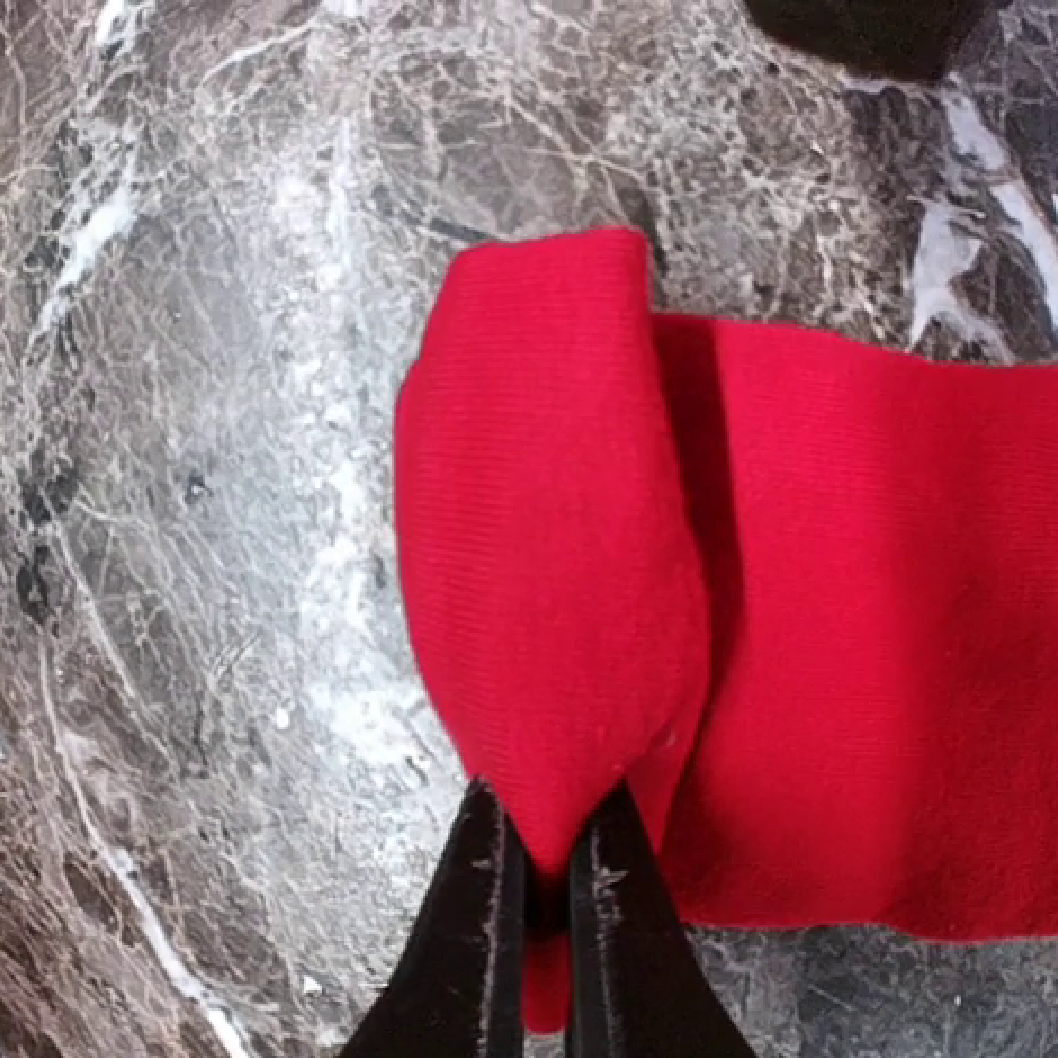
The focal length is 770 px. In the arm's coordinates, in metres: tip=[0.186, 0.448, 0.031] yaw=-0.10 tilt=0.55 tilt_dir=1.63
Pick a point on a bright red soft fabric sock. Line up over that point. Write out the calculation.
Bright red soft fabric sock: pixel (915, 635)
Going straight down, the gripper lands at: (565, 760)
Error right in the image ≈ 0.043 m
Error up in the image ≈ 0.017 m
Image right, in the arm's axes = (cos(yaw), sin(yaw)) = (cos(-0.10), sin(-0.10)) = (0.995, -0.100)
Image up, in the arm's axes = (-sin(yaw), cos(yaw)) = (0.100, 0.995)
Move = error right * image right + error up * image up = 0.043 * (0.995, -0.100) + 0.017 * (0.100, 0.995) = (0.044, 0.013) m
Goal = tip + move = (0.186, 0.448) + (0.044, 0.013) = (0.230, 0.461) m
Length of the move = sqrt(0.044^2 + 0.013^2) = 0.046 m
Lined up to begin with (within 0.02 m)? 0.046 >= 0.02, so no
